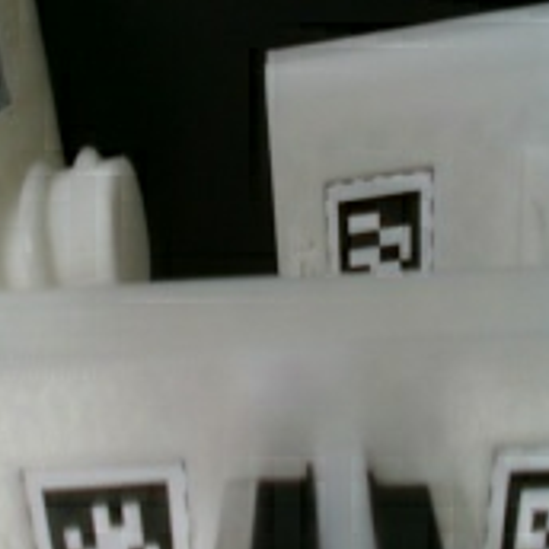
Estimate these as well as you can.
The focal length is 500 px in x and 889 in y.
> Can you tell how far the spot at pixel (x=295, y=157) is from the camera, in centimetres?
11.5cm
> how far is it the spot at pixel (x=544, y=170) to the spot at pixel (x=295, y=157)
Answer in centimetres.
5.7cm
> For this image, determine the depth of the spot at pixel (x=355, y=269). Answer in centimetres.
12.0cm
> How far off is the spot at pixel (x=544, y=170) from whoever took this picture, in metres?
0.111m
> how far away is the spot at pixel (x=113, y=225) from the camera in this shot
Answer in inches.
3.8in
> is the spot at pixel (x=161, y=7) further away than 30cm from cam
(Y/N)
N
